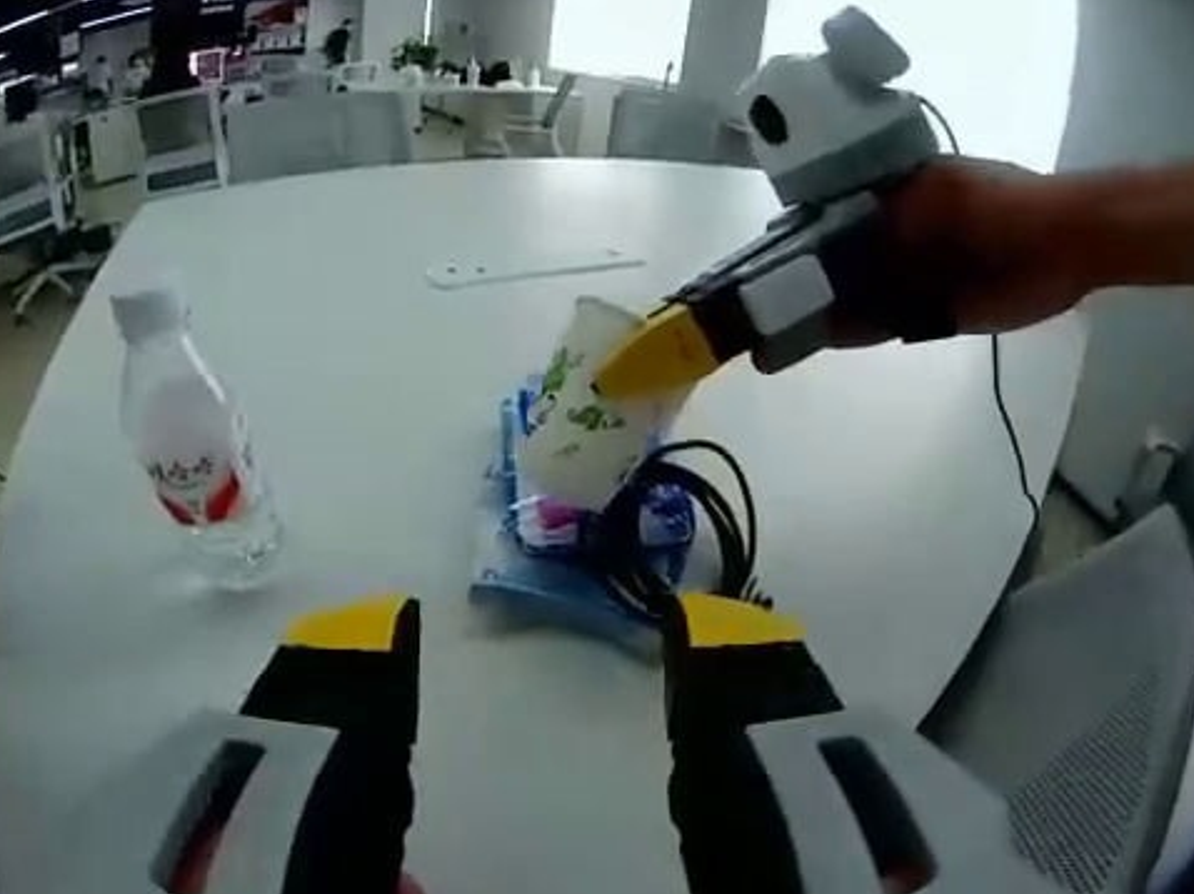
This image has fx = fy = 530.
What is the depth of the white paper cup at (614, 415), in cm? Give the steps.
Physical span ≈ 5.2 cm
Edges: (544, 382), (654, 434)
Span in pixels = √((654 - 544)² + (434 - 382)²) = 122 px
Distance = focal length × physical span / span in pixels = 530 × 5.2 / 122 = 22.6 cm
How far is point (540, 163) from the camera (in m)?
1.17
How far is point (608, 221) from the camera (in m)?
0.84
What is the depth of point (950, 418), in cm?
46.0
